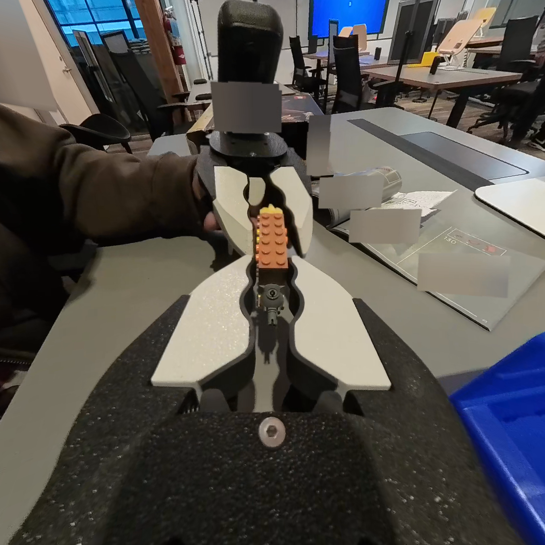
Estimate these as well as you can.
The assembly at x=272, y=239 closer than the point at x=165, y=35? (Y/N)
Y
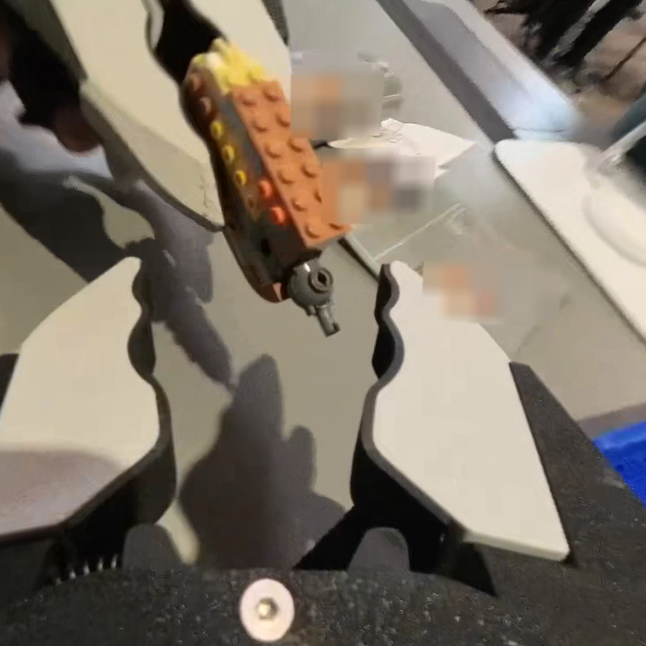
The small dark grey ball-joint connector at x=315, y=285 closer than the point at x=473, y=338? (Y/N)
N
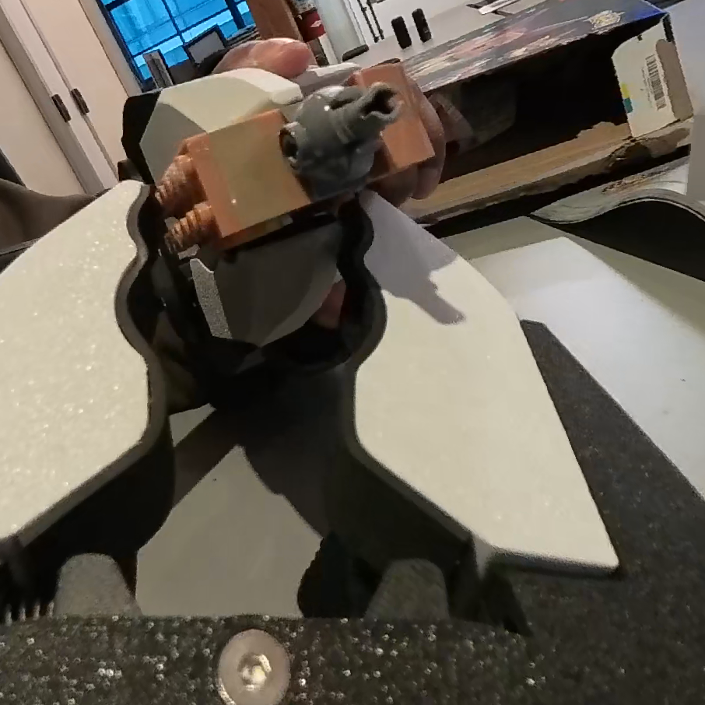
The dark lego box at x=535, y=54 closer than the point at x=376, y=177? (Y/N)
N
